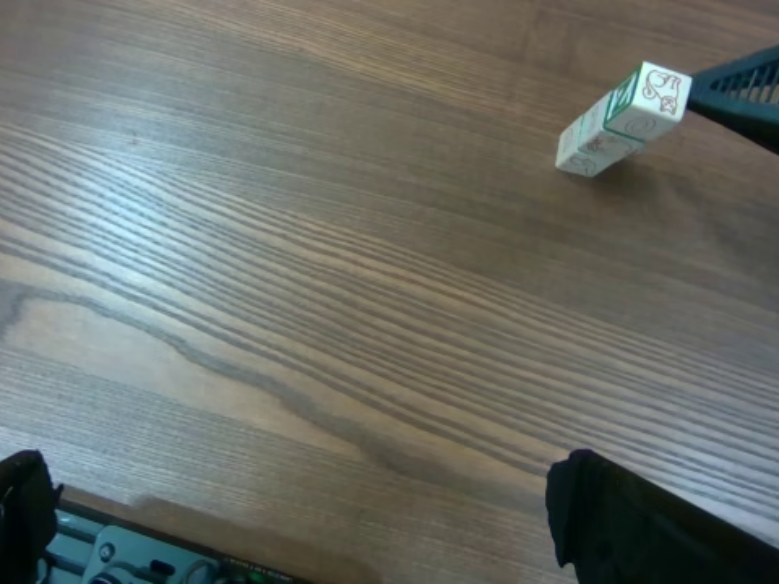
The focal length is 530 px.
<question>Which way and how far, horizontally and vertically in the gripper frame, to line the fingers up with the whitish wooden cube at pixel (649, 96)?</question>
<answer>Right: 195 millimeters and up: 42 millimeters.</answer>
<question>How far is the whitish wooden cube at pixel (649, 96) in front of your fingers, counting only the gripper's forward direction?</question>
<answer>Around 250 millimeters.</answer>
